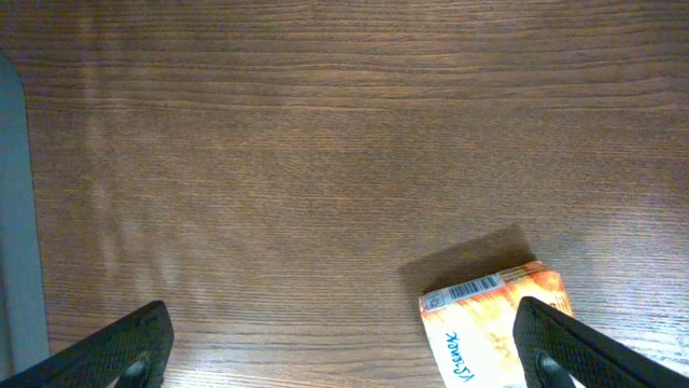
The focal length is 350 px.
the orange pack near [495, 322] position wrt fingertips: right by 0.081m, then down by 0.071m, then forward by 0.066m
